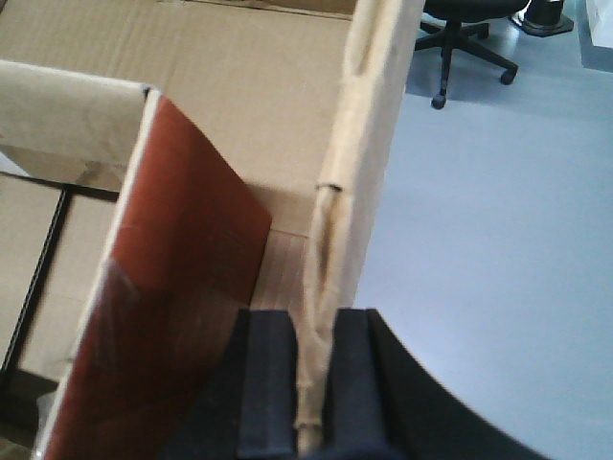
<question>Tell me how far into the scene the carton @ (240, 86) sits, measured from the camera. Answer in cm.</question>
<answer>31.4 centimetres.</answer>
<question>Does the point at (282, 15) appear deeper in the image than the point at (154, 426)?</question>
<answer>Yes.</answer>
<question>Ranking the point at (25, 313) and the point at (354, 197) by distance from the camera, which comes out farther?</question>
<answer>The point at (25, 313).</answer>
<question>Order the point at (254, 288) and the point at (83, 406) by distance to the camera: which is closest?</question>
<answer>The point at (83, 406).</answer>
<question>The point at (243, 117) is how far from the camera in cm?</question>
<answer>30.8 centimetres.</answer>
<question>For the log: distance between the carton @ (240, 86) and the point at (154, 426) in cm?</question>
<answer>20.9 centimetres.</answer>
